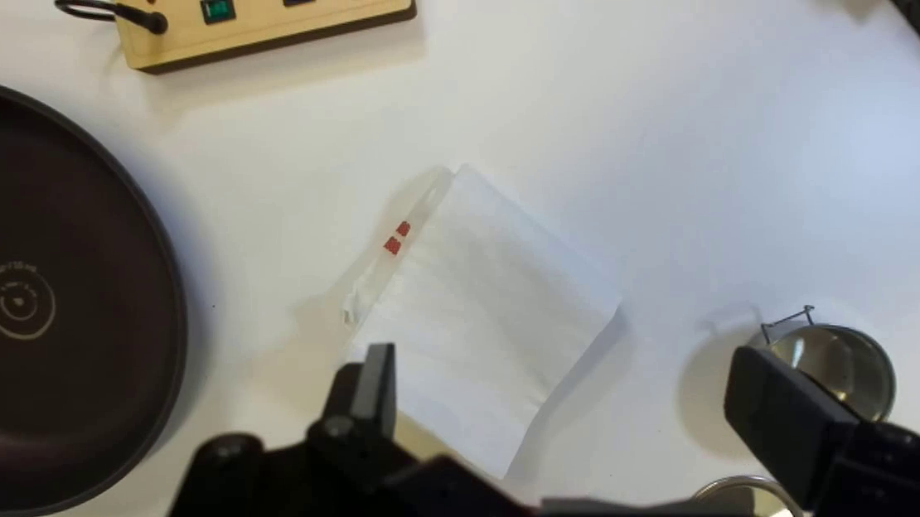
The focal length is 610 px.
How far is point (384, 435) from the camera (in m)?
0.116
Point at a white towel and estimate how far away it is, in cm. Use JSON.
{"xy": [494, 306], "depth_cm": 43.1}
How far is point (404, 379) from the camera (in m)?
0.429
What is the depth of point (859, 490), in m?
0.093
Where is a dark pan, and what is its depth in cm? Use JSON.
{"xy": [37, 397], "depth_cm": 48.7}
